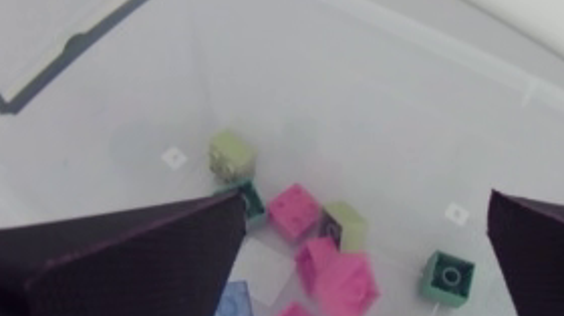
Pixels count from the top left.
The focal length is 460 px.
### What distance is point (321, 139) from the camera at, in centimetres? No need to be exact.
It's about 30 centimetres away.

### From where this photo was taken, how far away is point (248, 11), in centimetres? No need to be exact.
It's 25 centimetres away.

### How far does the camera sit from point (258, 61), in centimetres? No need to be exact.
Roughly 28 centimetres from the viewpoint.

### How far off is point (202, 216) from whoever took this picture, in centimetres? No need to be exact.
I'd estimate 9 centimetres.

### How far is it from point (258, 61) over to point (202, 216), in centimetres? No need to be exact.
Around 20 centimetres, point to point.

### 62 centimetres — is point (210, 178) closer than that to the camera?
yes

